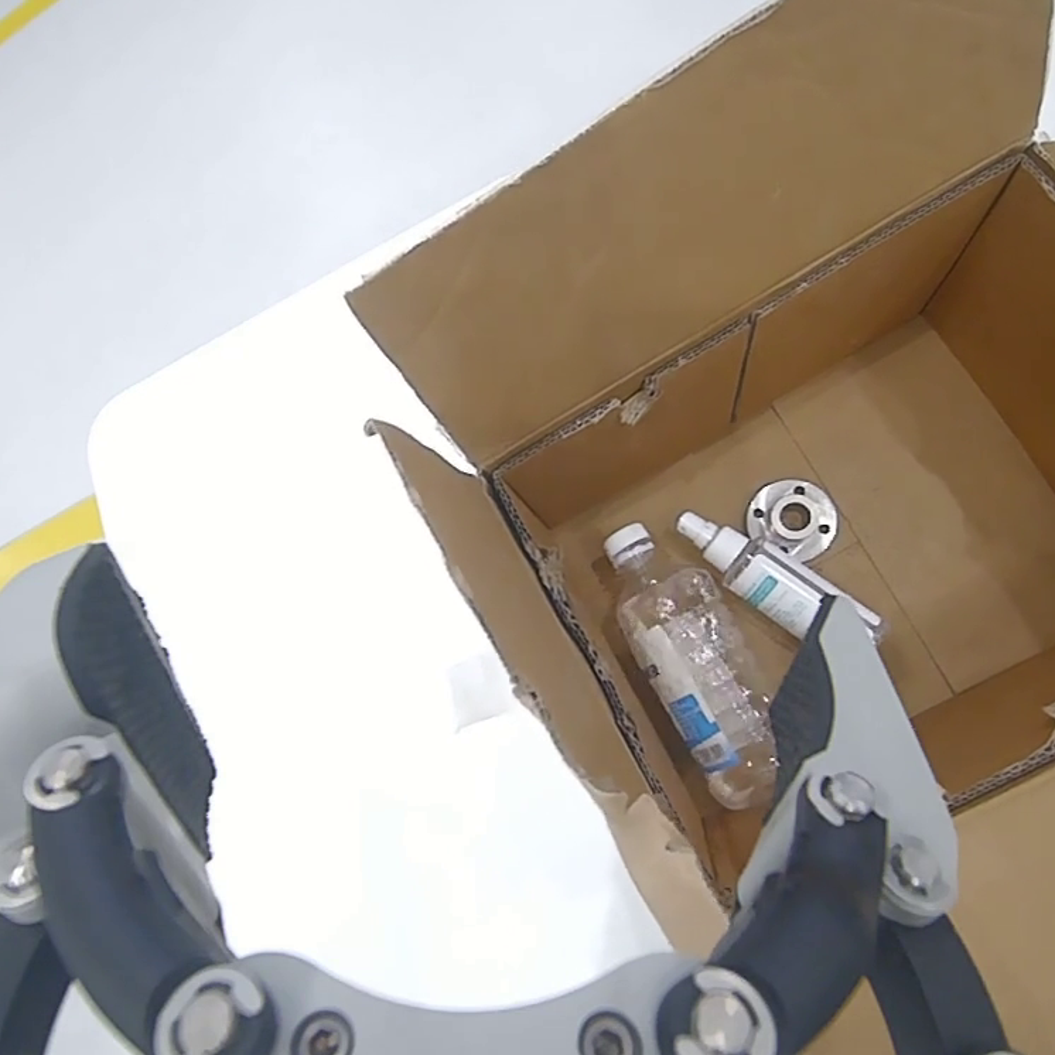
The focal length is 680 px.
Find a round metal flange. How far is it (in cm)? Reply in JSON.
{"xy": [789, 514], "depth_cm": 44.9}
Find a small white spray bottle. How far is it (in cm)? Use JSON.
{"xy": [753, 570], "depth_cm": 42.7}
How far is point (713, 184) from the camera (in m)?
0.269
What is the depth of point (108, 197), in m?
1.478
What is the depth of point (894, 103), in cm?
26.3
